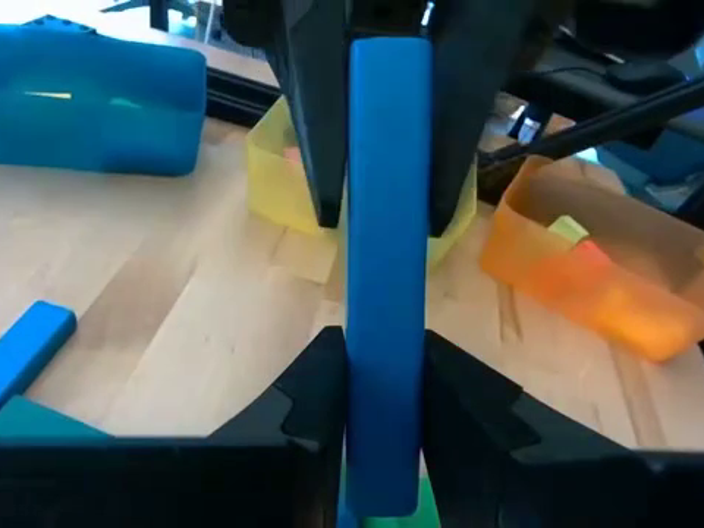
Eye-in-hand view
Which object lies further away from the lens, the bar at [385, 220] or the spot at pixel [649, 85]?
Looks like the spot at pixel [649, 85].
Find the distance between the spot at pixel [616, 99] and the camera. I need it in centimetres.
Depth: 67.0 centimetres.
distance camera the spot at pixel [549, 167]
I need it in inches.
18.6 inches.
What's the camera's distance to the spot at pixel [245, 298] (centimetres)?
Roughly 33.5 centimetres.
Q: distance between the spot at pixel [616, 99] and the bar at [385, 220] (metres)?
Close to 0.716 metres.
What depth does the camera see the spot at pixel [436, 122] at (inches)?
The camera is 3.7 inches from the spot at pixel [436, 122].
